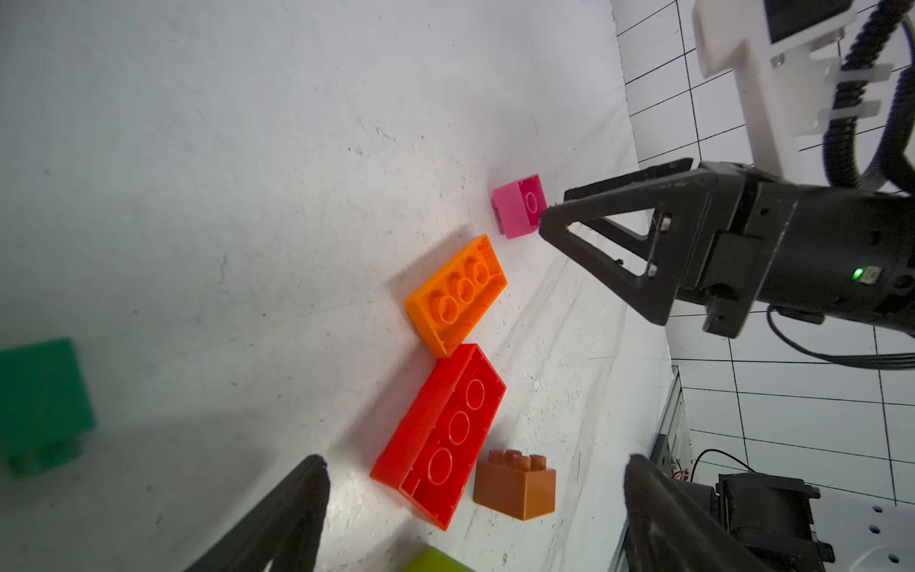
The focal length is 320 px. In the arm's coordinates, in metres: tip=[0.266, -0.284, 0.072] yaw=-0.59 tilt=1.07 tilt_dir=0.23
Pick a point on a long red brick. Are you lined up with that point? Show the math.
Long red brick: pixel (442, 434)
Where the gripper would land if it went straight down: (369, 442)
Offset right in the image ≈ 0.023 m
Offset up in the image ≈ 0.001 m
Image right, in the arm's axes = (cos(yaw), sin(yaw)) = (cos(-0.59), sin(-0.59)) = (0.831, -0.556)
Image up, in the arm's axes = (-sin(yaw), cos(yaw)) = (0.556, 0.831)
Move = offset right × image right + offset up × image up = 0.023 × (0.831, -0.556) + 0.001 × (0.556, 0.831) = (0.020, -0.012) m
Target = tip + move = (0.266, -0.284) + (0.020, -0.012) = (0.286, -0.296) m
Length of the move = √(0.020² + (-0.012)²) = 0.023 m
Lined up (within 0.02 m)? 0.023 ≥ 0.02, so no
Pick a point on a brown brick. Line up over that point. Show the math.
Brown brick: pixel (515, 485)
Where the gripper would land if it went straight down: (369, 442)
Offset right in the image ≈ 0.068 m
Offset up in the image ≈ -0.026 m
Image right, in the arm's axes = (cos(yaw), sin(yaw)) = (cos(-0.59), sin(-0.59)) = (0.831, -0.556)
Image up, in the arm's axes = (-sin(yaw), cos(yaw)) = (0.556, 0.831)
Move = offset right × image right + offset up × image up = 0.068 × (0.831, -0.556) + (-0.026) × (0.556, 0.831) = (0.042, -0.059) m
Target = tip + move = (0.266, -0.284) + (0.042, -0.059) = (0.308, -0.343) m
Length of the move = √(0.042² + (-0.059)²) = 0.072 m
Lined up to begin with (within 0.02 m)? 0.072 ≥ 0.02, so no
